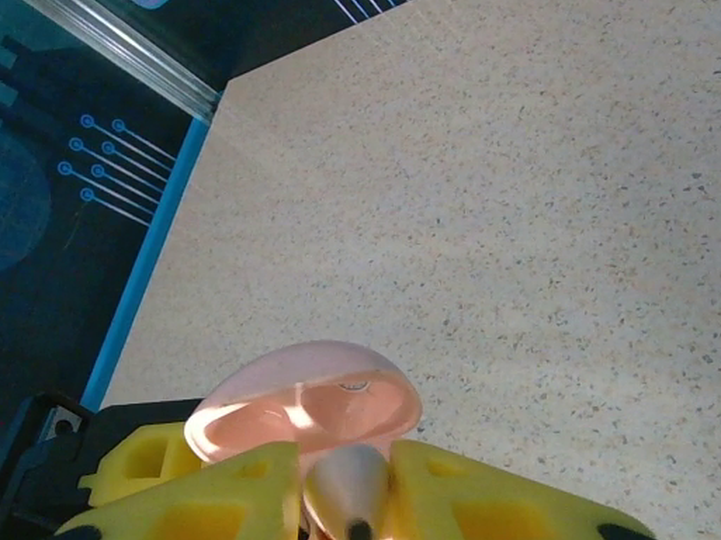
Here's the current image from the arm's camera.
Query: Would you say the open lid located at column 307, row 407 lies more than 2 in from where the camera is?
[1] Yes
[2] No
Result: [1] Yes
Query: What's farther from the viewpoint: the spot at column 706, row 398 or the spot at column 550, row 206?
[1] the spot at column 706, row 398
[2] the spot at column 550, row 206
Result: [2] the spot at column 550, row 206
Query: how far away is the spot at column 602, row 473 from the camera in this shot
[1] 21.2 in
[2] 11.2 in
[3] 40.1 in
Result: [2] 11.2 in
